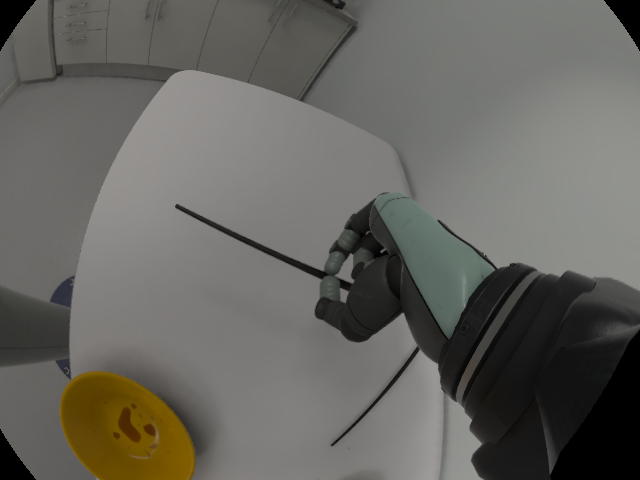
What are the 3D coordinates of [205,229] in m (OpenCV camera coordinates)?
(-0.137, -0.013, 0.243)

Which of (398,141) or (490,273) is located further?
(398,141)

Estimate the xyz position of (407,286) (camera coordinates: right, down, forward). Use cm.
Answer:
(3.4, 1.8, 8.1)

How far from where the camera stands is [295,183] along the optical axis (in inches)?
13.48

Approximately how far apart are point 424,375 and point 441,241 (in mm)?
389

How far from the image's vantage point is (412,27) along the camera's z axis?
0.536 metres

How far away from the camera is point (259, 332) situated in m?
0.233

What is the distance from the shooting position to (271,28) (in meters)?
0.891

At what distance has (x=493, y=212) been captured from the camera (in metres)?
0.344

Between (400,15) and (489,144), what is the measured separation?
833 mm

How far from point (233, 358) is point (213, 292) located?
76mm

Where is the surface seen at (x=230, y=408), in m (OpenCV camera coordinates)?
(-0.096, 0.182, 0.180)

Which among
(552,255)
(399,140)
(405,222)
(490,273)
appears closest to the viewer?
(490,273)

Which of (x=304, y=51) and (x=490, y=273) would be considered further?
(x=304, y=51)

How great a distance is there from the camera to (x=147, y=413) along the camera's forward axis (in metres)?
0.126

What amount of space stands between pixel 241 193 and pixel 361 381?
313 mm

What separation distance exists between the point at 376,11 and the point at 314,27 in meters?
0.383

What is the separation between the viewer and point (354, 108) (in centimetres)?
83.0

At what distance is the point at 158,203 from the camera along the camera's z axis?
22.0 cm

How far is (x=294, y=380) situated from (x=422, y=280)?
0.227 metres

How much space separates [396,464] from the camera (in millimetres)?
233

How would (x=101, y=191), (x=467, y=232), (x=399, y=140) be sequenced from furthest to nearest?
1. (x=399, y=140)
2. (x=467, y=232)
3. (x=101, y=191)
